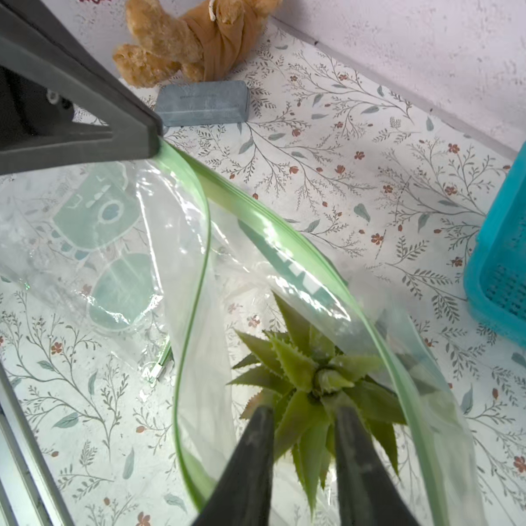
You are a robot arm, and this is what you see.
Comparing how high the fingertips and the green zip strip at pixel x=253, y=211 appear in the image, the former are lower.
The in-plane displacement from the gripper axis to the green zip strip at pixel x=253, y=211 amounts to 0.026 metres left and 0.043 metres up.
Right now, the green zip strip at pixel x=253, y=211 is 0.089 metres from the gripper tips.
